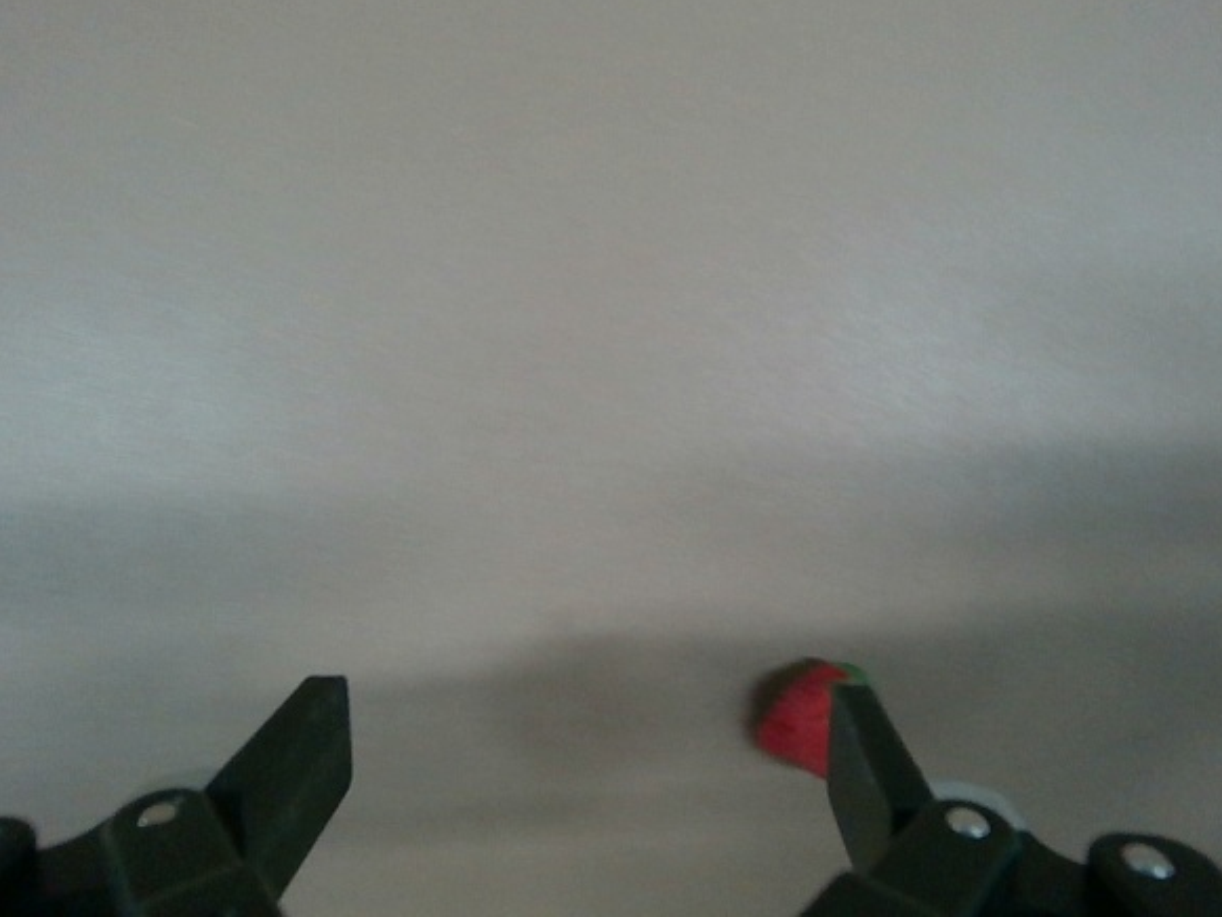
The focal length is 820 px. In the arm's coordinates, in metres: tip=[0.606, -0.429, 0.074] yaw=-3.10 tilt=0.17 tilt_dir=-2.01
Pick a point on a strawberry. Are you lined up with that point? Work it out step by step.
Strawberry: pixel (802, 711)
Spot straight below the gripper: (587, 647)
Offset right in the picture ≈ 0.061 m
Offset up in the picture ≈ -0.018 m
Picture right, in the arm's axes = (cos(yaw), sin(yaw)) = (cos(-3.10), sin(-3.10)) = (-0.999, -0.042)
Picture up, in the arm's axes = (-sin(yaw), cos(yaw)) = (0.042, -0.999)
Move = offset right * picture right + offset up * picture up = 0.061 * (-0.999, -0.042) + (-0.018) * (0.042, -0.999) = (-0.062, 0.015) m
Target = tip + move = (0.606, -0.429) + (-0.062, 0.015) = (0.544, -0.414) m
Distance to move = sqrt((-0.062)^2 + 0.015^2) = 0.064 m
Lined up (within 0.02 m)? 0.064 >= 0.02, so no
